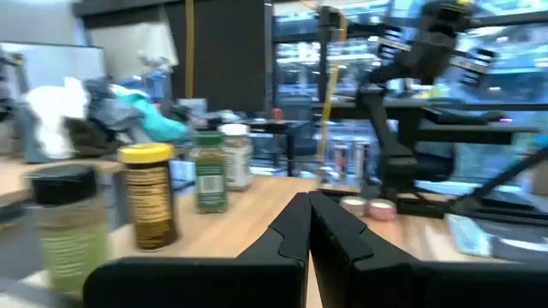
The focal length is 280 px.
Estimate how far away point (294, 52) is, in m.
3.513
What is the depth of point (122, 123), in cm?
114.0
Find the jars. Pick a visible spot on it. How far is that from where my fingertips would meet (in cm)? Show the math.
Where the fingertips would meet: at (302, 204), depth ≈ 11.0 cm
Jars: at (147, 196), depth ≈ 27.6 cm
Ahead = object depth - fingertip depth = 27.6 - 11.0 = 16.6 cm
Right of the fingertips ≈ -13.9 cm
Down from the fingertips ≈ 2.1 cm
Distance = √(ahead² + right² + down²) = √(16.6² + (-13.9)² + 2.1²) = 21.8 cm
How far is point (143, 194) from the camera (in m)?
0.275
